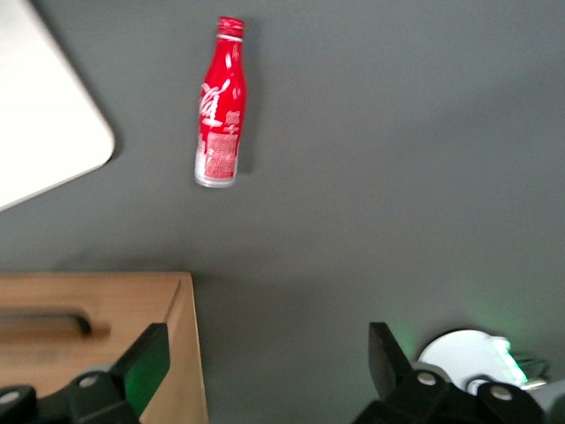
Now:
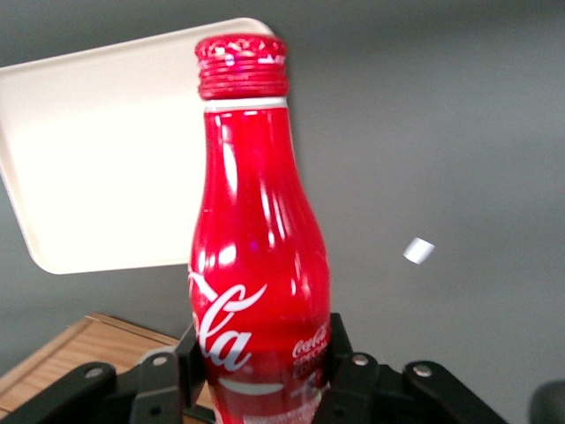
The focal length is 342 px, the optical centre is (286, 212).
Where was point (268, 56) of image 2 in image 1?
moved
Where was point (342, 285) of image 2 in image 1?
[156, 178]
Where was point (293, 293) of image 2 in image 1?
moved
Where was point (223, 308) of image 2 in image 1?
moved
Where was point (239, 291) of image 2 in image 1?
moved
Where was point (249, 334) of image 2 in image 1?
moved
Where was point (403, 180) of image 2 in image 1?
[161, 56]
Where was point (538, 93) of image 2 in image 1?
out of view
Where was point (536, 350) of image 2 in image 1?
[342, 178]
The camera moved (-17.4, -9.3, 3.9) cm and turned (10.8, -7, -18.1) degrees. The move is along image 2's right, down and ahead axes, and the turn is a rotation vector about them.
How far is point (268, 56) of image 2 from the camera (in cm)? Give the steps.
In image 1: it moved, so can't triangulate
Depth ≈ 8.6 cm
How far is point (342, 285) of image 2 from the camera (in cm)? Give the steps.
In image 1: (156, 178)
Lens distortion: small
Corrected for the turn = (156, 178) rotated by (-10.8, 7, 18.1) degrees = (209, 211)
Shift in x = 209 - 342 = -133 px
Pixels from centre = 209 - 286 = -77 px
Depth = (focal length * move right - pixels from centre * move ahead) / shift = (342 * (-17.4) - (-77) * 3.9) / (-133) = (-5950.8 - (-300.3)) / (-133) = -5650.5 / (-133) = 42.5 cm
